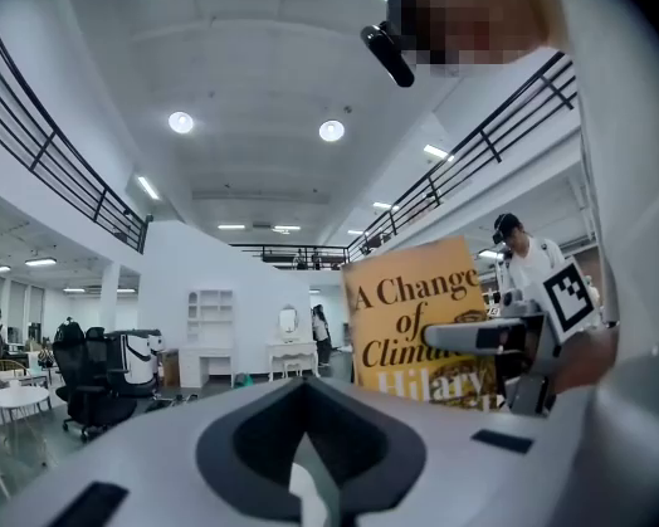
Relative to the camera, the spot at (311, 183) sits at a depth of 21.8 feet.
The distance from the camera to the spot at (320, 150) is 17.3 feet.
From the viewpoint of this photo, the spot at (312, 277) is 19.2 feet away.
Comparing the spot at (359, 225) with the spot at (204, 384), the object at greater depth is the spot at (359, 225).
Seen from the camera, the spot at (194, 213) lies at a depth of 20.5 feet.
Straight-line distance, the spot at (359, 225) to the spot at (312, 277): 14.5 feet.
As far as I can tell, the spot at (194, 283) is 11.0 feet from the camera.
